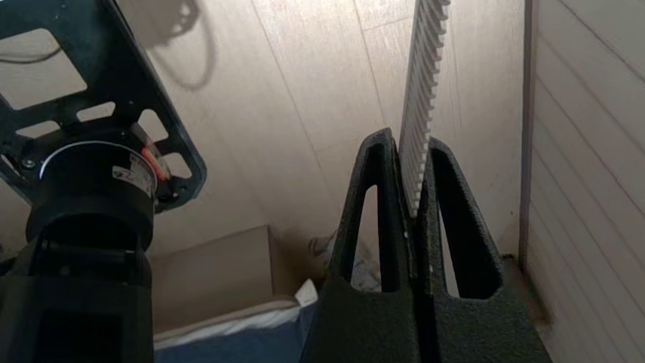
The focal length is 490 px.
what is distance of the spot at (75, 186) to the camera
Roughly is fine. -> Looks like 38 centimeters.
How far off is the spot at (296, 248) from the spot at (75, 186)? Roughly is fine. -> I get 115 centimeters.
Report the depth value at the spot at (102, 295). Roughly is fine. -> Close to 34 centimeters.
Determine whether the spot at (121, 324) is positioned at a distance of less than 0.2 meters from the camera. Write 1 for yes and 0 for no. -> 0
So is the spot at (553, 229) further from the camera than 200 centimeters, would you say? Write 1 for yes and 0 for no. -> 0
